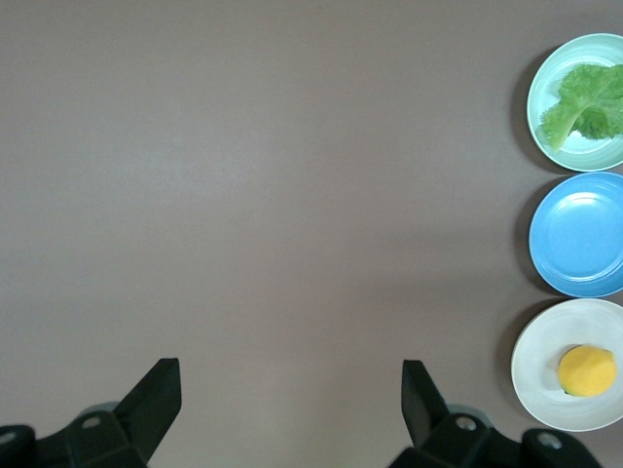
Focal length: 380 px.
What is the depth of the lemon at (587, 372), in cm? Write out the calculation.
True span ≈ 7.7 cm
Edges: (587, 345), (587, 396)
Apparent span = 396 - 345 = 51 px
Distance = focal length × true span / apparent span = 380 × 7.7 / 51 = 57.4 cm
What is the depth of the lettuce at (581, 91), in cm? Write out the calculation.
True span ≈ 10.1 cm
Edges: (581, 64), (581, 133)
Apparent span = 133 - 64 = 69 px
Distance = focal length × true span / apparent span = 380 × 10.1 / 69 = 55.6 cm
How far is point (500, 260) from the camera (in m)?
0.61
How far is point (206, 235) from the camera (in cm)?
61.3
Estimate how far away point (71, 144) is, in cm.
60.0
